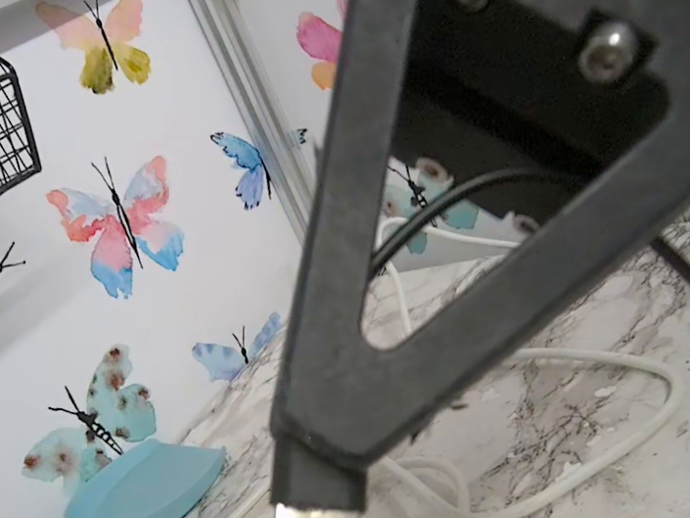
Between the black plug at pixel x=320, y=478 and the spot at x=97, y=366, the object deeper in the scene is the spot at x=97, y=366.
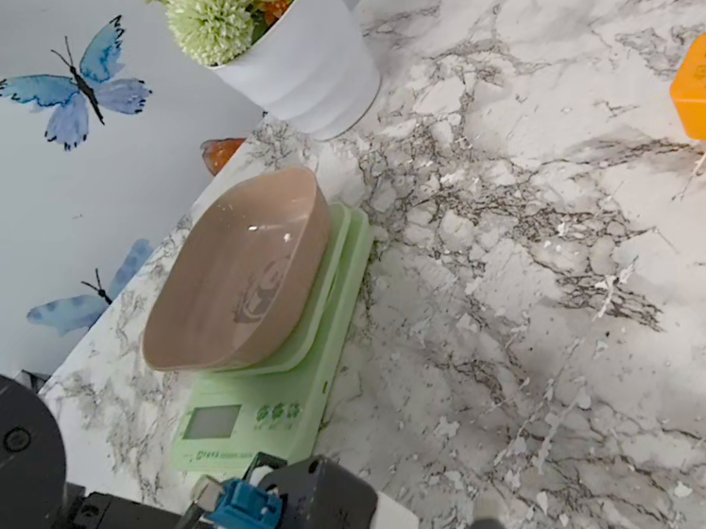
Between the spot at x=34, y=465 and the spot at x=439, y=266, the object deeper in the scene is the spot at x=439, y=266.
